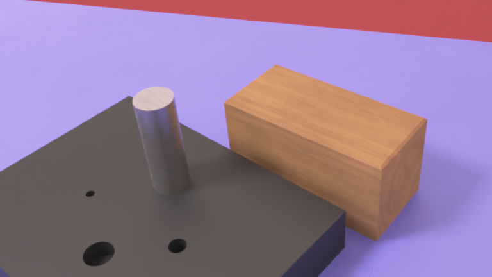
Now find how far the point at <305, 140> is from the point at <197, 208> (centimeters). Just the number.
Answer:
7.0
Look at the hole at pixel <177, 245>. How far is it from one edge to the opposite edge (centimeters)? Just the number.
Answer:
1.0
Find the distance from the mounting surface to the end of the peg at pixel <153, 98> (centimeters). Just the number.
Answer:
5.9
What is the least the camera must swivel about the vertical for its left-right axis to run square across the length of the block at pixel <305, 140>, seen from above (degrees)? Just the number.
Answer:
46
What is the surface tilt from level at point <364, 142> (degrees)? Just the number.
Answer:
0
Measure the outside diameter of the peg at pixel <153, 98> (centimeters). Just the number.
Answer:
2.1
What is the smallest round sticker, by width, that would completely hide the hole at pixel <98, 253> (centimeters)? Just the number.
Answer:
1.6
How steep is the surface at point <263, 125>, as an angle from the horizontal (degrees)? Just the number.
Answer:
90
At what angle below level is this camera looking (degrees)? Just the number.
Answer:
39
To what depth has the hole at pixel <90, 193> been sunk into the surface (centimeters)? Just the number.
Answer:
0.4
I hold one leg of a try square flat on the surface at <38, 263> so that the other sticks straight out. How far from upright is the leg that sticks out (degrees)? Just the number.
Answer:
0
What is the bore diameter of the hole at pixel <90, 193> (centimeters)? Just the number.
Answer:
0.5
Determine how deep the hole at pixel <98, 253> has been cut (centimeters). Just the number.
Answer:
1.1
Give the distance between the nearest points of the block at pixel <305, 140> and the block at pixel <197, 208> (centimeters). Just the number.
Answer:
0.9
